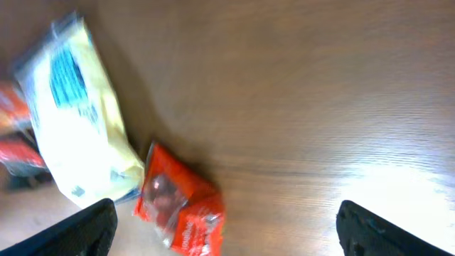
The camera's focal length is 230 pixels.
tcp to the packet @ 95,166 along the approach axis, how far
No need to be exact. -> about 16 cm
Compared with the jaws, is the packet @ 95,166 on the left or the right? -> left
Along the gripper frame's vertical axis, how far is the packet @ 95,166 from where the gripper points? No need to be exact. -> down: 9 cm
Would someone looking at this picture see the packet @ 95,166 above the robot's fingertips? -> yes
